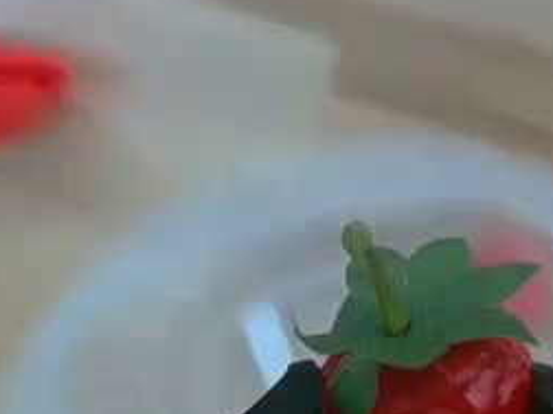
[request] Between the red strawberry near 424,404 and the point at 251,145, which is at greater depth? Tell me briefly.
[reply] The point at 251,145.
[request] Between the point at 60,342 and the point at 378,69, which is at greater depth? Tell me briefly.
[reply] The point at 60,342.
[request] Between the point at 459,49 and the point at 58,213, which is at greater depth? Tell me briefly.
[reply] The point at 58,213.
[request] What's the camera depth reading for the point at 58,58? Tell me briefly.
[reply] Roughly 22.0 centimetres from the viewpoint.
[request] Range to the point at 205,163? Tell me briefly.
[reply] 21.3 centimetres from the camera.
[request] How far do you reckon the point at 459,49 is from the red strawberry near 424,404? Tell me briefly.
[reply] That's roughly 12.0 centimetres.
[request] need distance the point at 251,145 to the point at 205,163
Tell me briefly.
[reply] Just about 1.5 centimetres.
